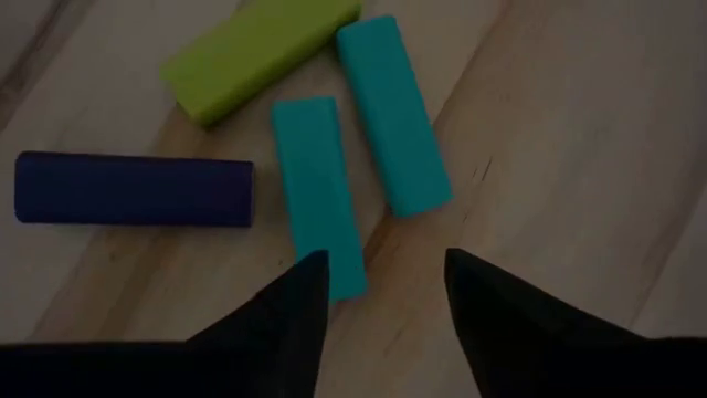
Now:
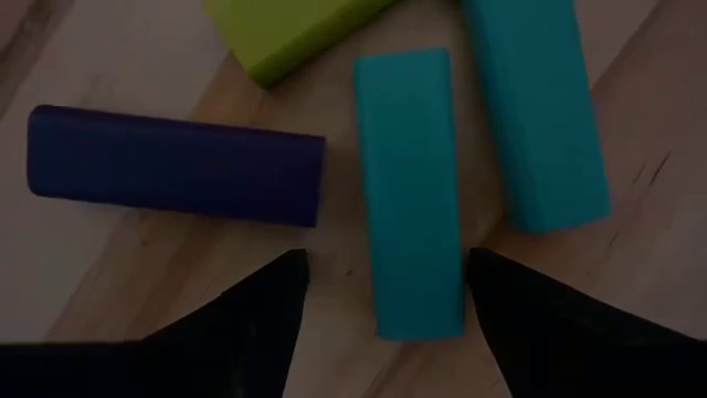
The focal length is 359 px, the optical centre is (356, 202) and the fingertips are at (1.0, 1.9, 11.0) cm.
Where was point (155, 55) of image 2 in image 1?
[115, 107]
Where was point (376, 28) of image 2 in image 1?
[284, 83]
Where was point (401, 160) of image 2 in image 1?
[306, 174]
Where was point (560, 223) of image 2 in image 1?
[420, 208]
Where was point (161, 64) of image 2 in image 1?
[121, 114]
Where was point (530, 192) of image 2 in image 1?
[398, 189]
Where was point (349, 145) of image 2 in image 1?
[270, 167]
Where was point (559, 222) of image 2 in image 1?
[419, 208]
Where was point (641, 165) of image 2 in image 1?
[475, 167]
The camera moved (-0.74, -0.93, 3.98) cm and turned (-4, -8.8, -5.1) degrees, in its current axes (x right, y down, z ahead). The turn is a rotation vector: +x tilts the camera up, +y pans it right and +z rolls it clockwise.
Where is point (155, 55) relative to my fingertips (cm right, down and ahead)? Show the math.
In image 1: (115, 107)
Lens distortion: small
Without the rotation = (115, 107) rotated by (4, 8.8, 5.1) degrees = (193, 71)
Disparity in x = 193 − 155 = 38 px
Pixels from centre = 193 − 356 = -163 px
Depth = (focal length × move right − pixels from centre × move ahead) / disparity = (359 × (-0.74) − (-163) × 3.98) / 38 = (-265.66 − (-648.74)) / 38 = 383.08 / 38 = 10.1 cm
Right of the camera = (x − centre x) × depth / focal length = (155 − 356) × 10.1 / 359 = -5.7 cm
Down from the camera = (y − centre y) × depth / focal length = (55 − 202) × 10.1 / 359 = -4.1 cm
From the fingertips = (right, down, depth) − fingertips = (-5.7, -4.1, 10.1) − (1.0, 1.9, 11.0) = (-6.7, -6.0, -0.9) cm
Between the fingers? no
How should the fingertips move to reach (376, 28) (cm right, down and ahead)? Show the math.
In image 1: (284, 83)
Lens distortion: small
Without the rotation = (284, 83) rotated by (4, 8.8, 5.1) degrees = (351, 53)
Disparity in x = 351 − 376 = -25 px
Pixels from centre = 351 − 356 = -5 px
Depth = (focal length × move right − pixels from centre × move ahead) / disparity = (359 × (-0.74) − (-5) × 3.98) / (-25) = (-265.66 − (-19.9)) / (-25) = -245.76 / (-25) = 9.8 cm
Right of the camera = (x − centre x) × depth / focal length = (376 − 356) × 9.8 / 359 = 0.5 cm
Down from the camera = (y − centre y) × depth / focal length = (28 − 202) × 9.8 / 359 = -4.7 cm
From the fingertips = (right, down, depth) − fingertips = (0.5, -4.7, 9.8) − (1.0, 1.9, 11.0) = (-0.5, -6.6, -1.2) cm
Between the fingers? no
